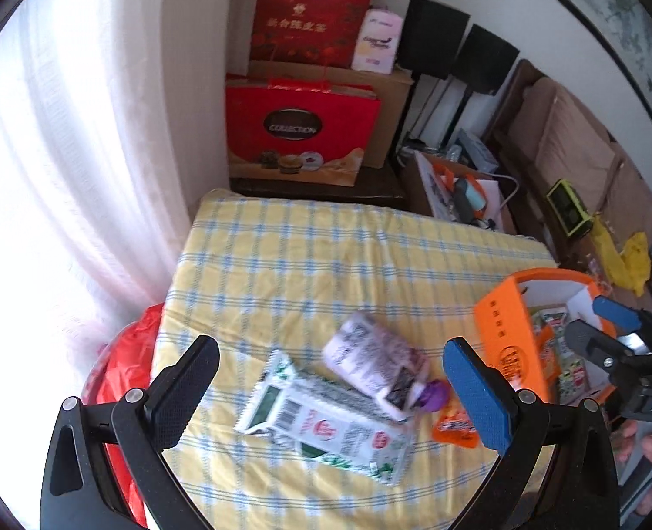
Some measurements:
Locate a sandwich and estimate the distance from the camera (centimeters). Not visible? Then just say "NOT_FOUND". NOT_FOUND
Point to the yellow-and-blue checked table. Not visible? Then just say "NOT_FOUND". 315,260
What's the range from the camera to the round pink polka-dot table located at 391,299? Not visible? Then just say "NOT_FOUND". NOT_FOUND
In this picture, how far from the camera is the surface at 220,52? Approximately 25.5cm
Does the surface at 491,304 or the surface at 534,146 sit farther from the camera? The surface at 534,146
